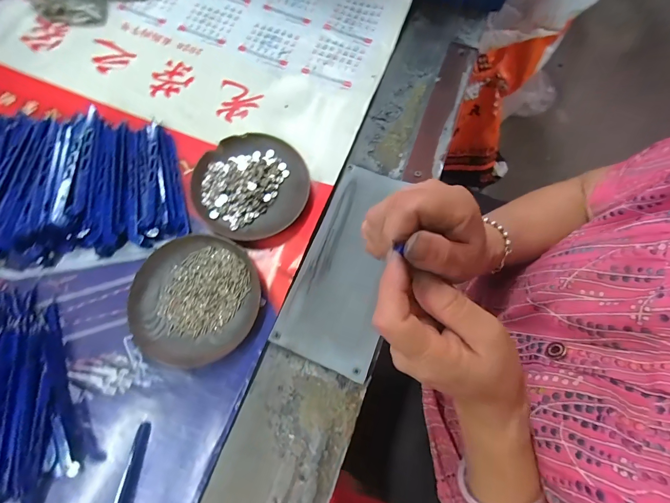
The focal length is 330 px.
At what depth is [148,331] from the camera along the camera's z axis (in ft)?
0.97

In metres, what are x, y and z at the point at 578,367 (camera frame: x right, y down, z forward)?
(0.175, 0.084, 0.240)

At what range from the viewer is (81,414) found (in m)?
0.29

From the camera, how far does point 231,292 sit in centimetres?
31.0

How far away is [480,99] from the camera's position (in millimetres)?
743

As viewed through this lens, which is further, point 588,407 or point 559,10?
point 559,10

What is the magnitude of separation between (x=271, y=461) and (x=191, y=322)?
0.14 meters

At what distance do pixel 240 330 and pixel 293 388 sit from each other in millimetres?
71

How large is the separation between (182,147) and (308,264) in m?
0.19

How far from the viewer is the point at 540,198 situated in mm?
342

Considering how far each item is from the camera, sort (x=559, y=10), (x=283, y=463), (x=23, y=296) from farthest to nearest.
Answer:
(x=559, y=10)
(x=23, y=296)
(x=283, y=463)

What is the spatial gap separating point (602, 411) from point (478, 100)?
706mm

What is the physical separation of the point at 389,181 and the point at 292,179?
100 mm

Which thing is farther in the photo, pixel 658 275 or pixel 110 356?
pixel 110 356

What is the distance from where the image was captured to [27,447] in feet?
0.88

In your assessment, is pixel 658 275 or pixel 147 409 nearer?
pixel 658 275

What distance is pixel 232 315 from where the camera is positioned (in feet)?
1.00

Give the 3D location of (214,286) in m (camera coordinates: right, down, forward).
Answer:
(-0.112, 0.032, 0.311)

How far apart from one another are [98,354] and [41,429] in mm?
66

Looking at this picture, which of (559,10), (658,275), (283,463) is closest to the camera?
(658,275)

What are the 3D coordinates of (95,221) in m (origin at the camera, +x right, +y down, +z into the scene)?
(-0.224, -0.028, 0.312)

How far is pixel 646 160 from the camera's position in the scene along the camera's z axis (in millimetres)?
275

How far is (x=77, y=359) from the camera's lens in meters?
0.30
